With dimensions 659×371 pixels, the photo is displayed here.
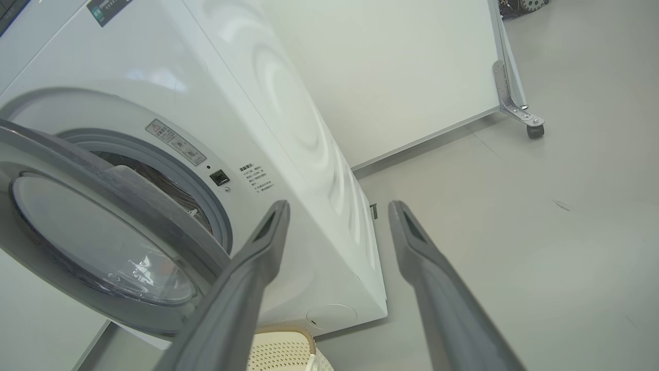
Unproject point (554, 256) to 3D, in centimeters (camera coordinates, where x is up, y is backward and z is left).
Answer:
(-10.8, -50.8, -46.6)

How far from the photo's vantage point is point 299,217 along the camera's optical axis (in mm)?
391

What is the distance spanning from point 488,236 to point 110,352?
1.448 meters

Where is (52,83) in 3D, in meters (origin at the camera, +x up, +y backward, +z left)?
(0.142, -0.283, 0.326)

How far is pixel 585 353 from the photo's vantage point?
1.230ft

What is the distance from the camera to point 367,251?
62.4 cm

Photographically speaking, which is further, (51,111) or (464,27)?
(464,27)

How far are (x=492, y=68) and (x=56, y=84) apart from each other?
1043mm

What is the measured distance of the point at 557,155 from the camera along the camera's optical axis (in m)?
0.693

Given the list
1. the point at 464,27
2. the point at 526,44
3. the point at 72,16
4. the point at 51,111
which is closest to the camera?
the point at 72,16

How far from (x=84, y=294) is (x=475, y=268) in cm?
81.6

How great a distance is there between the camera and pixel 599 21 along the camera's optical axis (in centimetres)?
116.6

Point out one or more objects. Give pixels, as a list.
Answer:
- door [103, 205]

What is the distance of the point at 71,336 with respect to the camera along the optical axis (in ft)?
3.132

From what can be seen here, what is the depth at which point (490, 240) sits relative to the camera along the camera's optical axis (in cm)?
60.3

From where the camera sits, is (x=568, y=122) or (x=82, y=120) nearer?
(x=82, y=120)

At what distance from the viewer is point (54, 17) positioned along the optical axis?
24.6 cm

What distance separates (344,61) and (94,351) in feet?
5.137
